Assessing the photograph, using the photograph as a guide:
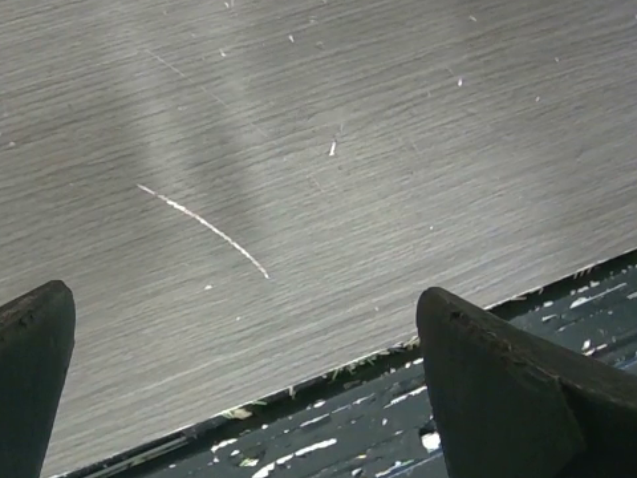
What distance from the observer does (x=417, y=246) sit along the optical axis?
319 mm

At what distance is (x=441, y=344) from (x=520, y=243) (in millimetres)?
232

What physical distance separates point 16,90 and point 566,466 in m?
0.247

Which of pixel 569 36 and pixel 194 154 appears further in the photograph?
pixel 569 36

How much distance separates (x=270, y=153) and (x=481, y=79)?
0.122m

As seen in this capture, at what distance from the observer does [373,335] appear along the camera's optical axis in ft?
1.048

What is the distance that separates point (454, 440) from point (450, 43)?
23.5 cm

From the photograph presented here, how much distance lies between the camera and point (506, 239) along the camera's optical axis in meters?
0.338

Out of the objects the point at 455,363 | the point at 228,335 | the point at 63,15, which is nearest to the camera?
the point at 455,363

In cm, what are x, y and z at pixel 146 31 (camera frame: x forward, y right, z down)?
(25.2, -7.8, -9.5)

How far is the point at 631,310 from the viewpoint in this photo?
14.86 inches

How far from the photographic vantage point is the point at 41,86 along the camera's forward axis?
0.241 meters

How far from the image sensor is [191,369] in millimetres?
287

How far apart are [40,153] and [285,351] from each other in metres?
0.156

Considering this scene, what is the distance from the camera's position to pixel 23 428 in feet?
0.349

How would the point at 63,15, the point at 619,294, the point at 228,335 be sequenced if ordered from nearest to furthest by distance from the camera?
the point at 63,15 < the point at 228,335 < the point at 619,294

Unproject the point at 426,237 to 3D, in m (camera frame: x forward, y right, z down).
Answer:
(0.320, 0.057, -0.001)

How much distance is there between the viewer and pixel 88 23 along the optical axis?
0.243 metres

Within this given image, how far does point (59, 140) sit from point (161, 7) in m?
0.076

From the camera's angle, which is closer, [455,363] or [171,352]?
[455,363]

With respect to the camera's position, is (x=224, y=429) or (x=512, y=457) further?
(x=224, y=429)

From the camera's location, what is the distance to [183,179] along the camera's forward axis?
0.885 feet

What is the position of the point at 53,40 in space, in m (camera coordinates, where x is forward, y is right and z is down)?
(0.240, -0.117, -0.088)
